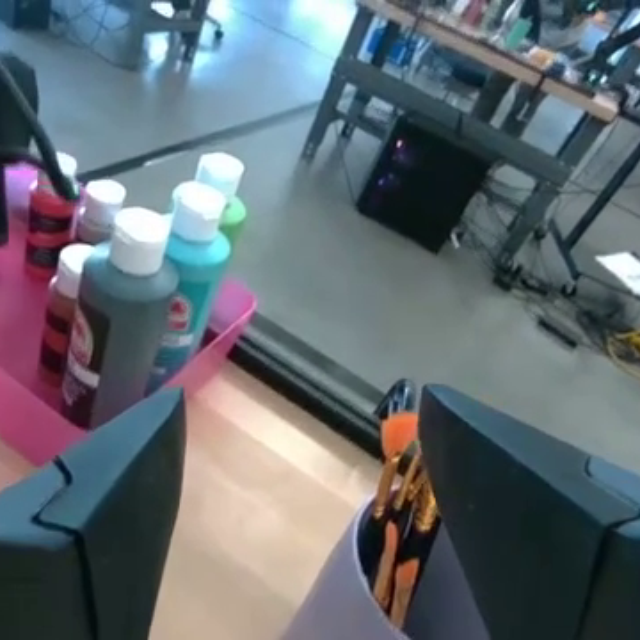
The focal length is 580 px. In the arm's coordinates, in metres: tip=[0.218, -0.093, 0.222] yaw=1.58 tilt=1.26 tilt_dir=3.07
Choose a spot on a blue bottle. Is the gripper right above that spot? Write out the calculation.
Blue bottle: pixel (200, 246)
Going straight down, the gripper lands: below the image
Error right in the image ≈ -0.020 m
Error up in the image ≈ 0.207 m
Image right, in the arm's axes = (cos(yaw), sin(yaw)) = (cos(1.58), sin(1.58)) = (-0.009, 1.000)
Image up, in the arm's axes = (-sin(yaw), cos(yaw)) = (-1.000, -0.009)
Move = error right * image right + error up * image up = -0.020 * (-0.009, 1.000) + 0.207 * (-1.000, -0.009) = (-0.207, -0.022) m
Target = tip + move = (0.218, -0.093) + (-0.207, -0.022) = (0.011, -0.115) m
Length of the move = sqrt((-0.207)^2 + (-0.022)^2) = 0.208 m
Lined up (within 0.02 m)? 0.208 >= 0.02, so no
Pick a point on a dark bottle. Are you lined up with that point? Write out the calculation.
Dark bottle: pixel (128, 285)
Going straight down, the gripper lands: below the image
Error right in the image ≈ -0.052 m
Error up in the image ≈ 0.164 m
Image right, in the arm's axes = (cos(yaw), sin(yaw)) = (cos(1.58), sin(1.58)) = (-0.009, 1.000)
Image up, in the arm's axes = (-sin(yaw), cos(yaw)) = (-1.000, -0.009)
Move = error right * image right + error up * image up = -0.052 * (-0.009, 1.000) + 0.164 * (-1.000, -0.009) = (-0.164, -0.053) m
Target = tip + move = (0.218, -0.093) + (-0.164, -0.053) = (0.054, -0.146) m
Length of the move = sqrt((-0.164)^2 + (-0.053)^2) = 0.172 m
Lined up (within 0.02 m)? 0.172 >= 0.02, so no
